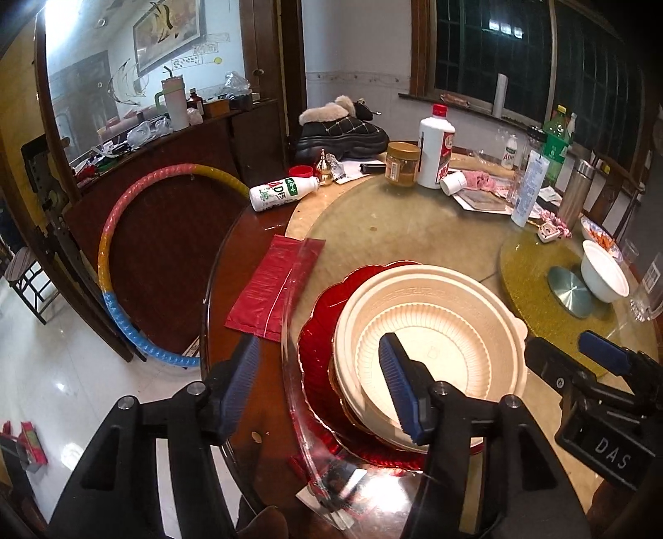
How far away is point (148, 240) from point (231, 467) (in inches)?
37.91

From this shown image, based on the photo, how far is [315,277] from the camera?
0.35 metres

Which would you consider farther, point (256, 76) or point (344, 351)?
point (256, 76)

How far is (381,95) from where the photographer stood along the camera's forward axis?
4.567ft

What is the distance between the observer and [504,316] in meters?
0.16

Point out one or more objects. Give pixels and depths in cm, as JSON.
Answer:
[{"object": "cream bowl", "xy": [430, 331], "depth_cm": 20.7}, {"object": "peanut-butter jar", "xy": [402, 162], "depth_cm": 46.3}, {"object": "red plate", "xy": [319, 327], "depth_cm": 21.2}]

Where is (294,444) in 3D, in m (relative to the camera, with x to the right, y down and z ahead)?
(-0.023, 0.164, 0.203)

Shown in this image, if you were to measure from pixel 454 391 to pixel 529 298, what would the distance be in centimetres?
34.4

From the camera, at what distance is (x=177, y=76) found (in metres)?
0.73

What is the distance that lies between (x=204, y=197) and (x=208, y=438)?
1.16 metres

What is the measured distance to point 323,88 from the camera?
1.54m

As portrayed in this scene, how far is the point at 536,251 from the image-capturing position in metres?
0.36

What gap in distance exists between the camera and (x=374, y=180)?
542mm

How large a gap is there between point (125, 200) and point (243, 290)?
78.5 cm

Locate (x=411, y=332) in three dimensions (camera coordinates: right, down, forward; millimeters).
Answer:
(80, 53, 207)

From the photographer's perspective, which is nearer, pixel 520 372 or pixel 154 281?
pixel 520 372

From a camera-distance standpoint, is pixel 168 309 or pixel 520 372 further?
pixel 168 309

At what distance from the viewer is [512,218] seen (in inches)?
16.88
